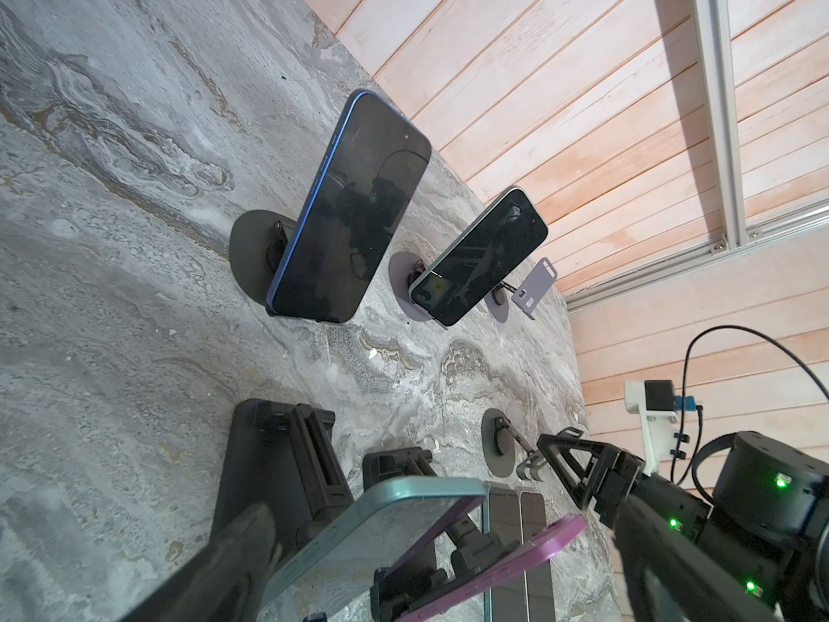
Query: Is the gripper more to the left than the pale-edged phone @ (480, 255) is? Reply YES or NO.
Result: YES
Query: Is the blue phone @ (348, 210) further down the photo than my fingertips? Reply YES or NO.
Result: NO.
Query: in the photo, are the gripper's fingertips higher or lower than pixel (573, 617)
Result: In the photo, the gripper's fingertips appear higher than pixel (573, 617).
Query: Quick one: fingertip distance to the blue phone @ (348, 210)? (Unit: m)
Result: 0.186 m.
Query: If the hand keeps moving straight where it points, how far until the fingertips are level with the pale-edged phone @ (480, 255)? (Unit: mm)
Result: The pale-edged phone @ (480, 255) is 262 mm ahead.
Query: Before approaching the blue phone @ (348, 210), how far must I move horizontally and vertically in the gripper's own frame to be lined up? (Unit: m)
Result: Go 0.062 m to the left and 0.044 m up.
